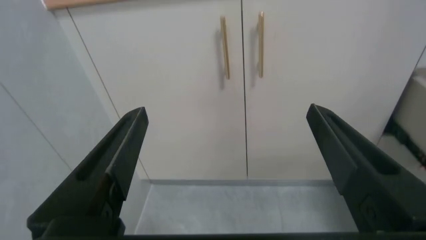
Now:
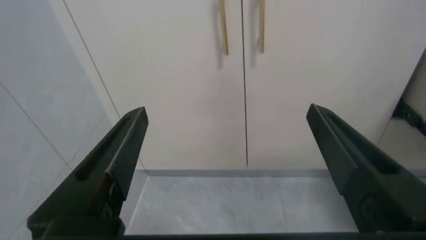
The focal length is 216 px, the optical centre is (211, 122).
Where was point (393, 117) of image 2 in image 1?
[384, 133]
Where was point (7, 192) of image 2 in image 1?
[28, 210]
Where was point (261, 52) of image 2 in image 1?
[261, 76]
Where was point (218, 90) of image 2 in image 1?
[220, 108]
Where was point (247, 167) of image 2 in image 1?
[248, 177]
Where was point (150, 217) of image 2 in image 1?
[154, 225]
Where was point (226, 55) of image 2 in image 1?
[228, 77]
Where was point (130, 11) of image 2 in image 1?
[138, 38]
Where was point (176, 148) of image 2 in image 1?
[179, 160]
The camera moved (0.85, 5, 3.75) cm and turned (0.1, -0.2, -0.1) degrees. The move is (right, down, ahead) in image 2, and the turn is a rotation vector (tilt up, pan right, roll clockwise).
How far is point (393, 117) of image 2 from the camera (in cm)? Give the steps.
Match in image 1: (384, 133)
Lens distortion: small
Corrected for the turn = (384, 133) rotated by (-0.1, 0.2, 0.1) degrees = (385, 134)
Shift in y = 134 - 117 = 17 px
Pixels from centre = 134 - 122 = 12 px
Depth = (focal length * move down - pixels from centre * move ahead) / shift = (216 * 5 - 12 * 3.75) / 17 = (1080 - 45) / 17 = 1035 / 17 = 60.9 cm
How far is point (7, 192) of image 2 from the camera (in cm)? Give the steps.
Match in image 1: (28, 210)
Lens distortion: small
Corrected for the turn = (28, 210) rotated by (-0.1, 0.2, 0.1) degrees = (29, 210)
Shift in x = 29 - 7 = 22 px
Pixels from centre = 29 - 211 = -182 px
Depth = (focal length * move right - pixels from centre * move ahead) / shift = (216 * 0.85 - (-182) * 3.75) / 22 = (183.6 - (-682.5)) / 22 = 866.1 / 22 = 39.4 cm
